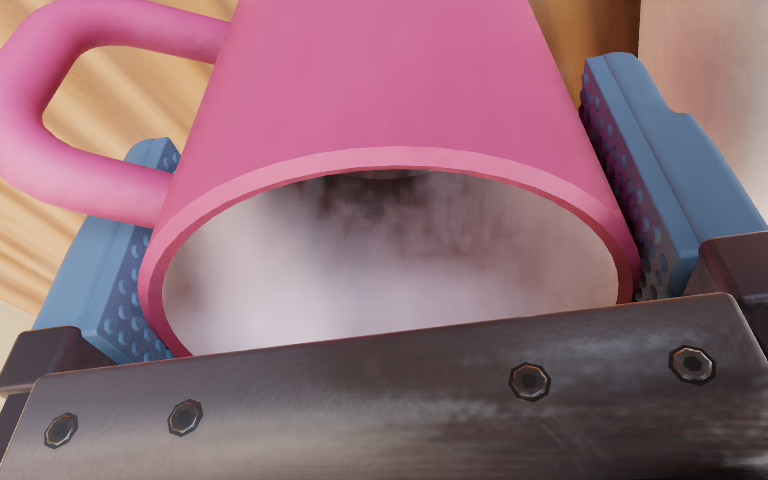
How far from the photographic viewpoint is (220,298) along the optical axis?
126mm

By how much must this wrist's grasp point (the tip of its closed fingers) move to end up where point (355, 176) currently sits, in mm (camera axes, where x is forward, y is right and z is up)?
(59, -10, 3)

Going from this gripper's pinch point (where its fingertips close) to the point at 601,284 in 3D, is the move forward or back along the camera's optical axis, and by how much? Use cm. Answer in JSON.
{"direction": "back", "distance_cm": 2.3}

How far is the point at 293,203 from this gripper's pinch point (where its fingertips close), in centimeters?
4.7

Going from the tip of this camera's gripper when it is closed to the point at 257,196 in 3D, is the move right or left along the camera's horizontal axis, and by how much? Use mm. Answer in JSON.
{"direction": "left", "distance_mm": 36}

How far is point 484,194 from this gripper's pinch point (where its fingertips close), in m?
0.048

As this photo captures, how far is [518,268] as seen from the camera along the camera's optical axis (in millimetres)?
143

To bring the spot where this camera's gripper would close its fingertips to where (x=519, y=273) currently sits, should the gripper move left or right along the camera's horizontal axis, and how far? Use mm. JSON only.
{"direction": "right", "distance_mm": 37}

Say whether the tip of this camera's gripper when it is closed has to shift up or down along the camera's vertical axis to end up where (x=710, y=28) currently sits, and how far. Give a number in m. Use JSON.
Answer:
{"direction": "up", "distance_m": 0.030}

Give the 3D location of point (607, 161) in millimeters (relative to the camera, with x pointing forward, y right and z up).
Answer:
(104, 44, 15)

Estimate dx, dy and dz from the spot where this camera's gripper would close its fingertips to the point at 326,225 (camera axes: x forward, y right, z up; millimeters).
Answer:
(41, -18, -15)

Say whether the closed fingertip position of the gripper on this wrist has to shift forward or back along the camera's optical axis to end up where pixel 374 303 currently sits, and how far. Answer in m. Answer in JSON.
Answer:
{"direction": "forward", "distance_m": 0.028}

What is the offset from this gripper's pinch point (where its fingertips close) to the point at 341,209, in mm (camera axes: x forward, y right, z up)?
(48, -14, -9)

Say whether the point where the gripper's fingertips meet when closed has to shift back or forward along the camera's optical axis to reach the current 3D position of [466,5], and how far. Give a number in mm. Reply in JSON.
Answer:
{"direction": "back", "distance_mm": 31}

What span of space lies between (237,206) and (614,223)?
97 mm

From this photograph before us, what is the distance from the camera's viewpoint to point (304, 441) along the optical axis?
6.3 cm

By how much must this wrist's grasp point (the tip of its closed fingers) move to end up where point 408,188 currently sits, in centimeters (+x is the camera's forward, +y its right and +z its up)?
(5.6, 0.9, -0.1)

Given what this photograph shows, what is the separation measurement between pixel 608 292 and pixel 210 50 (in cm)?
10.6

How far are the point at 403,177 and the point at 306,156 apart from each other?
0.122 m

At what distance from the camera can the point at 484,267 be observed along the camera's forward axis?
0.501ft
